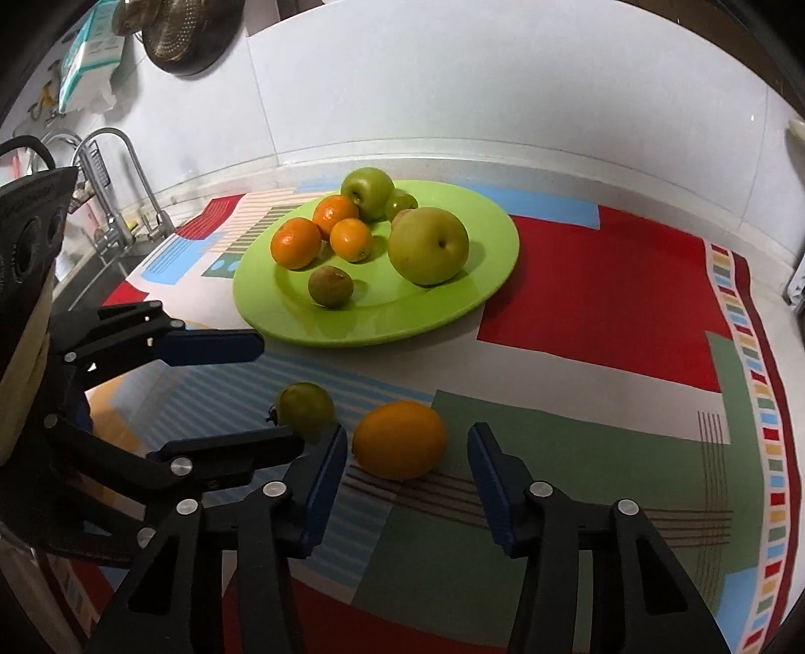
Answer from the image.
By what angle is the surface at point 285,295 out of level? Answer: 24°.
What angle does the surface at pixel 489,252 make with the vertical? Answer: 77°.
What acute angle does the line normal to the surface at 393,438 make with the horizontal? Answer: 71°.
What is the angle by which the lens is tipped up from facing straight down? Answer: 43°.
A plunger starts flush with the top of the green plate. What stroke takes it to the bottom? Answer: 1.5 cm.
